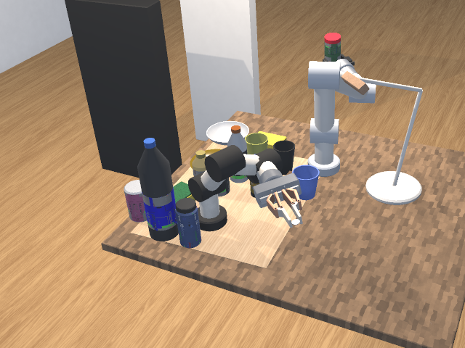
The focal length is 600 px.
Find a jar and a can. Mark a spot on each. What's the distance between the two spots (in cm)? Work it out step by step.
Jar: pixel (188, 222), depth ≈ 162.8 cm
Can: pixel (135, 201), depth ≈ 175.3 cm
Difference across the image ≈ 17.2 cm
Depth difference = 175.3 - 162.8 = 12.5 cm
Distance = √(difference across the image² + depth difference²) = √(17.2² + 12.5²) = 21.3 cm
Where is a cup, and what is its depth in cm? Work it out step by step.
Location: (306, 180)
Opposite edges: (305, 165), (305, 199)
Apparent size = 199 - 165 = 34 px
Physical size ≈ 10.7 cm
Depth = focal length × physical size / apparent size = 600 × 10.7 / 34 = 188.8 cm
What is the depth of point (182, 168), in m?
2.036
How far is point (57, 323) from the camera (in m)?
2.500
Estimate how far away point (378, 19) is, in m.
5.209
